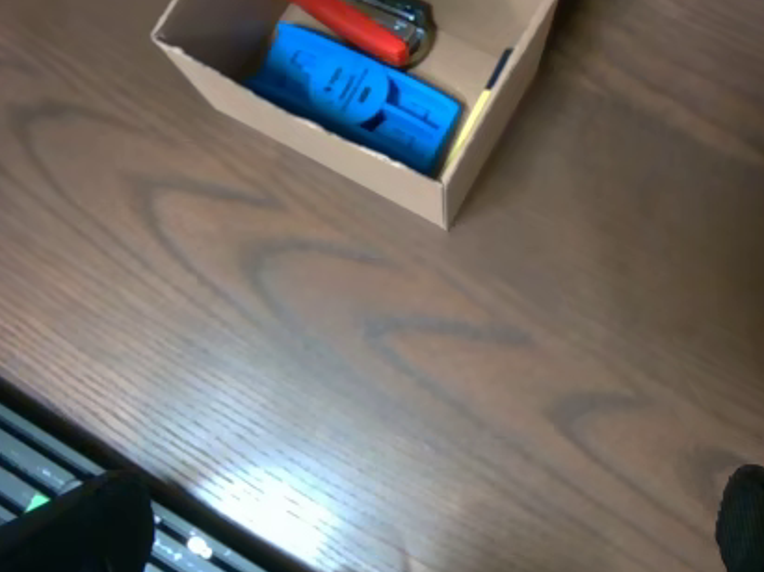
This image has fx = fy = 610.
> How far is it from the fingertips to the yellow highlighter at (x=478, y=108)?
26.3 cm away.
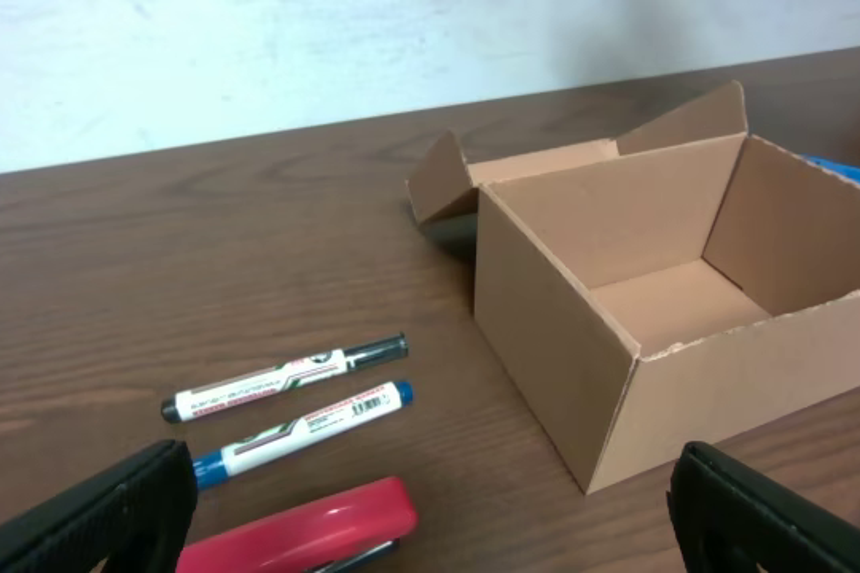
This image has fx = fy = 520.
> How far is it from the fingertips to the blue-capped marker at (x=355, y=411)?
18.5 cm away.
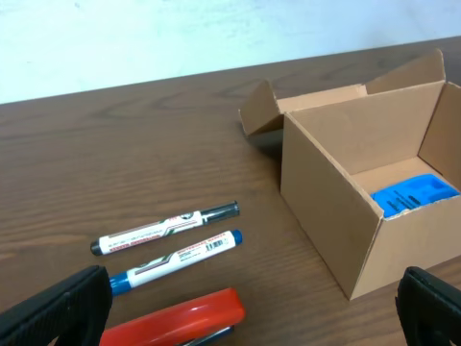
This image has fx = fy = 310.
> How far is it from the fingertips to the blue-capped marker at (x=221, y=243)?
18.6 cm away.
